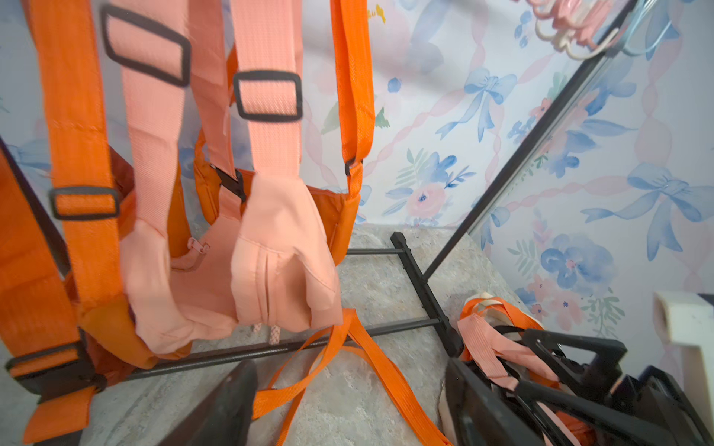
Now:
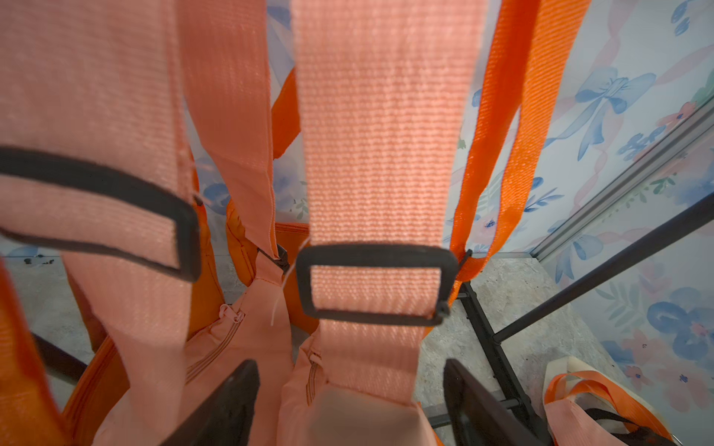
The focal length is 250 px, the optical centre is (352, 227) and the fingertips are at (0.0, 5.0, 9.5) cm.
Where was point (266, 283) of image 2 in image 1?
[227, 220]
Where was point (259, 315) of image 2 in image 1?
[221, 247]
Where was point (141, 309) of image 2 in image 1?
[154, 110]
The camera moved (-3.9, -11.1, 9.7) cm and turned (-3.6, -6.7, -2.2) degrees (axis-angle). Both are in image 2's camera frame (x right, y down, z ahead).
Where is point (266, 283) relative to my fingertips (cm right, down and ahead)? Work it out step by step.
Same point in image 1: (227, 220)
Lens distortion: small
Corrected for the turn = (227, 220) rotated by (3.6, 6.7, 2.2) degrees = (262, 201)
Shift in y = 201 - 283 = -82 px
Pixels from centre = 201 - 227 = -26 px
Depth = (focal length * move down - pixels from centre * move ahead) / shift = (250 * (-11.1) - (-26) * 9.7) / (-82) = (-2775 - (-252.2)) / (-82) = -2522.8 / (-82) = 30.8 cm
Right of the camera ≈ -10.6 cm
Down from the camera ≈ 6.6 cm
From the fingertips = (right, down, depth) - fingertips = (-10.6, 6.6, 30.8) - (0.0, 5.0, 9.5) = (-10.6, 1.6, 21.3) cm
Between the fingers? no
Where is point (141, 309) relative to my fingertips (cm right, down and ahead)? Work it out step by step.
Same point in image 1: (154, 110)
Lens distortion: small, but non-square pixels can throw off triangulation
Estimated depth ≈ 8.0 cm
Right of the camera = (x - centre x) * depth / focal length = (141 - 352) * 8.0 / 250 = -6.8 cm
Down from the camera = (y - centre y) * depth / focal length = (309 - 227) * 8.0 / 250 = 2.6 cm
From the fingertips = (right, down, depth) - fingertips = (-6.8, 2.6, 8.0) - (0.0, 5.0, 9.5) = (-6.8, -2.4, -1.5) cm
Between the fingers? no
